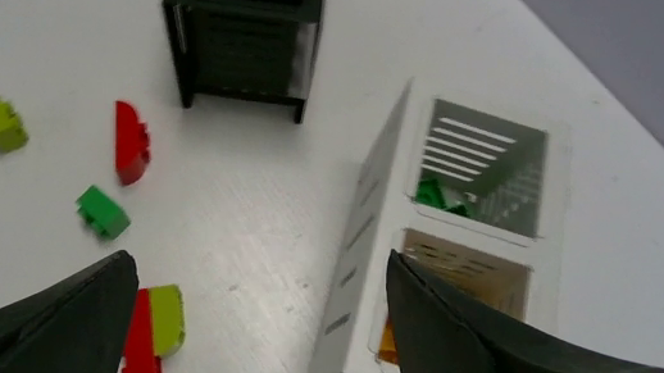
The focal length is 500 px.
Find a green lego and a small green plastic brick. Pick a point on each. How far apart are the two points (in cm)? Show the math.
Green lego: pixel (98, 210), depth: about 37.4 cm
Small green plastic brick: pixel (167, 298), depth: about 35.4 cm
Gap across the image: about 8.3 cm
Depth gap = 37.4 - 35.4 = 2.0 cm
Straight-line distance = sqrt(gap across the image^2 + depth gap^2) = sqrt(8.3^2 + 2.0^2) = 8.5 cm
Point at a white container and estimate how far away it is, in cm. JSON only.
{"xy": [500, 162], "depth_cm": 35.4}
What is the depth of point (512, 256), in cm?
28.0
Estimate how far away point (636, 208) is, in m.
0.447
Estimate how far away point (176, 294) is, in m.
0.356
